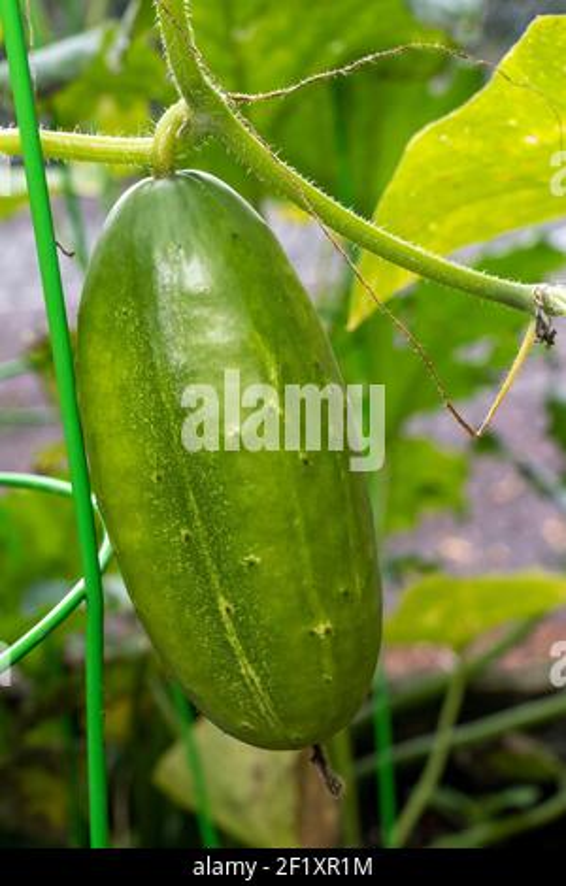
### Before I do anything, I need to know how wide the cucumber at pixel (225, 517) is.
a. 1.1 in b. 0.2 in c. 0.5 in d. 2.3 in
d

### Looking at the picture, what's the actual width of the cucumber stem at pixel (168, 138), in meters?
0.006 m

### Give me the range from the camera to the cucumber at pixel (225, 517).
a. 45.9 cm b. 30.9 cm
a

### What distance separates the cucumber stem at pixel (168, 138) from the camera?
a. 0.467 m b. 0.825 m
a

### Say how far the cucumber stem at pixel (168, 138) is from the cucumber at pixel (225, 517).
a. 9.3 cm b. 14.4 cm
a

